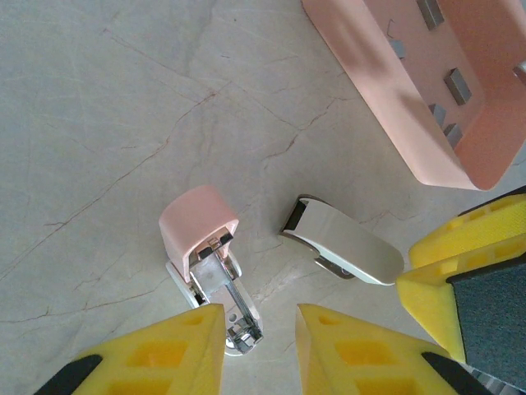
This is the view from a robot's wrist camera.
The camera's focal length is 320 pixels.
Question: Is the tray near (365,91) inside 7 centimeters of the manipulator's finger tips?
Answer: no

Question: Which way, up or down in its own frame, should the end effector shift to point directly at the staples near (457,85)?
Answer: up

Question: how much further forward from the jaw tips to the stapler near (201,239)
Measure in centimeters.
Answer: 1.3 centimeters

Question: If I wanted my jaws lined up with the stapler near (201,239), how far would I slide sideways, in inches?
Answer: left by 0.7 inches

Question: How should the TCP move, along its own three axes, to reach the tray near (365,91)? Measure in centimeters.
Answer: right by 7.0 centimeters; up by 4.3 centimeters; forward by 15.2 centimeters

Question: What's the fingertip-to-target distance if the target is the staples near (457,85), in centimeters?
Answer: 25.4 centimeters

